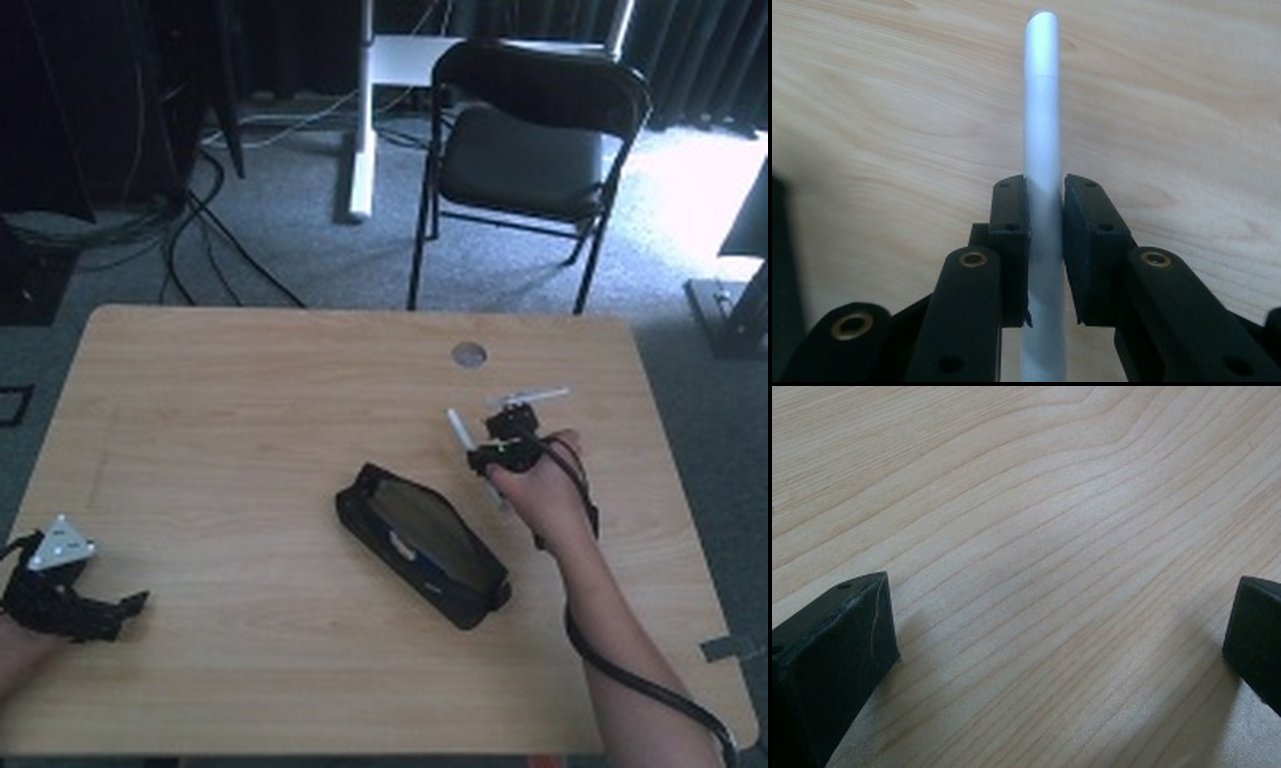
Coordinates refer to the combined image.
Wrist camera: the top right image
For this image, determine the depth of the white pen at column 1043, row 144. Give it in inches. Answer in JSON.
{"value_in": 4.3}
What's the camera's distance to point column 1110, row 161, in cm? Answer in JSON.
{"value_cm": 15.5}
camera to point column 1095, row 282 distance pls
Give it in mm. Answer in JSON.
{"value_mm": 77}
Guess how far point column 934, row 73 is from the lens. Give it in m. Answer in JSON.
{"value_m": 0.179}
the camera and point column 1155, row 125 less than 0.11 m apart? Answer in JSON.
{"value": false}
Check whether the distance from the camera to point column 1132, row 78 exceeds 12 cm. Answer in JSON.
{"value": true}
